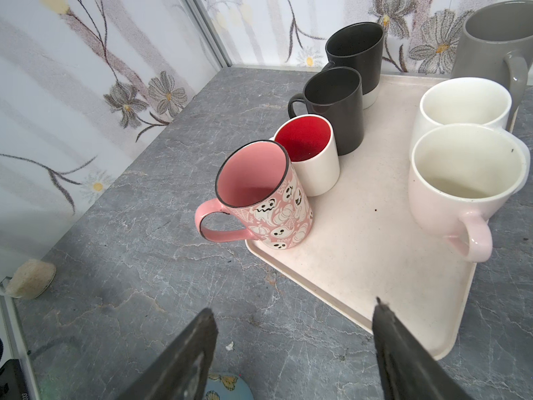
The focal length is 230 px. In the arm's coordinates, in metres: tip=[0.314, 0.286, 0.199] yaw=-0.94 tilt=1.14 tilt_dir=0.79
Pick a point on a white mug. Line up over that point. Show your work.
White mug: pixel (304, 135)
Spot straight below the gripper: (348, 351)
Offset right in the picture: about -0.016 m
Offset up in the picture: about 0.246 m
Picture right, in the arm's axes = (cos(yaw), sin(yaw)) = (cos(-0.94), sin(-0.94)) = (0.590, -0.808)
Picture up, in the arm's axes = (-sin(yaw), cos(yaw)) = (0.808, 0.590)
Move = offset right * picture right + offset up * picture up = -0.016 * (0.590, -0.808) + 0.246 * (0.808, 0.590) = (0.189, 0.158) m
Target = tip + move = (0.314, 0.286) + (0.189, 0.158) = (0.503, 0.444) m
Distance to move = sqrt(0.189^2 + 0.158^2) = 0.246 m
Lined up already (within 0.02 m)? 0.246 >= 0.02, so no
